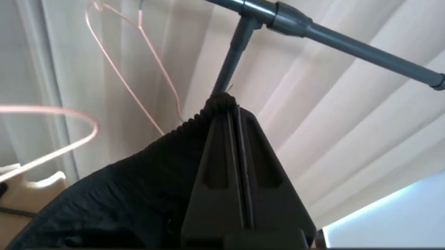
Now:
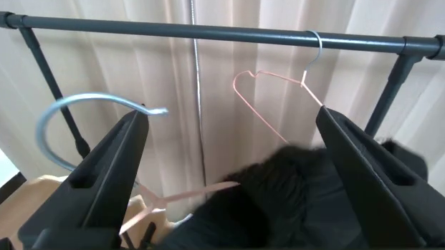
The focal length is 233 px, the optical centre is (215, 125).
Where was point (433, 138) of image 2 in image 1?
[289, 115]
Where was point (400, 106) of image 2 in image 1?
[267, 81]
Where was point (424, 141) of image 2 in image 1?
[282, 117]
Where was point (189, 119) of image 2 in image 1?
[37, 58]
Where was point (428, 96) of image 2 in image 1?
[290, 75]
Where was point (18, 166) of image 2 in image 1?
out of view
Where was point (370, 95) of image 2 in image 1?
[242, 65]
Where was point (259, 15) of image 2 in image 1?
out of view
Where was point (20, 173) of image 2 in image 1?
out of view
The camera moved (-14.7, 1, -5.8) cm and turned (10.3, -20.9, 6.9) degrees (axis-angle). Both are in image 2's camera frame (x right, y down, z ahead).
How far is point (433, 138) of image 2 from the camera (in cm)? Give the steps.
Match in image 1: (289, 115)
Lens distortion: too large to triangulate
Depth ≈ 65.7 cm
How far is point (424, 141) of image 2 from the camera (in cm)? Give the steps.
Match in image 1: (282, 117)
Lens distortion: too large to triangulate
Depth ≈ 66.8 cm
